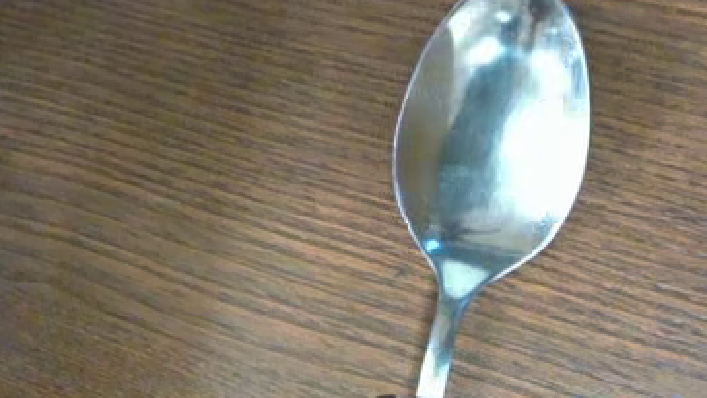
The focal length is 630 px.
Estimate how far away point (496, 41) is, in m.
0.14
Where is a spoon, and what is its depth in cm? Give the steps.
Position in the image: (492, 132)
Edges: (395, 190), (577, 190)
Apparent span = 577 − 395 = 182 px
Real span ≈ 4.0 cm
Depth = focal length × real span / apparent span = 630 × 4.0 / 182 = 13.8 cm
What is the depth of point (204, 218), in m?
0.16
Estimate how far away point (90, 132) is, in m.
0.17
